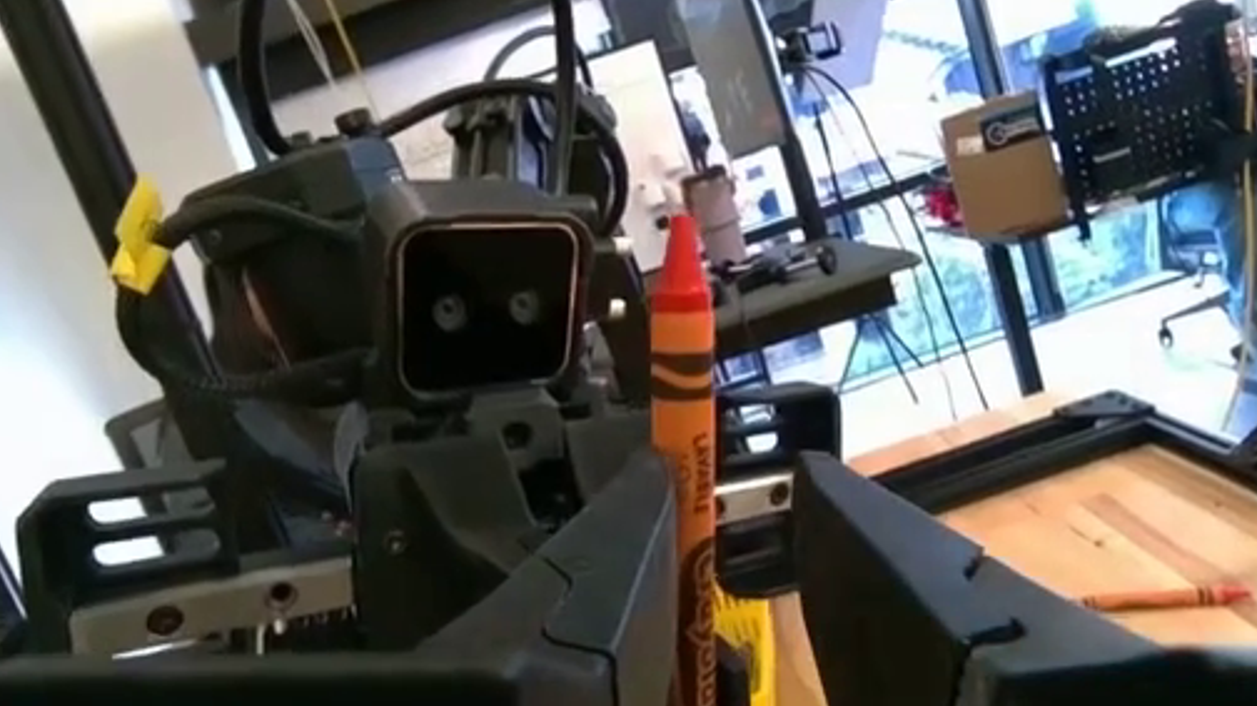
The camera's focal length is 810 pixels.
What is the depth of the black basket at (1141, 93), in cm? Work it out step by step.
Real size: about 41.4 cm
Edge pixels: (1128, 36), (1177, 183)
Size in the image = sqrt((1177 - 1128)^2 + (183 - 36)^2) = 155 px
Distance from the camera = focal length * real size / size in the image = 810 * 41.4 / 155 = 216.3 cm
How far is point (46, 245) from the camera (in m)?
2.49
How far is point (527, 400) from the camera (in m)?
0.20
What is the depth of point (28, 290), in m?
2.38
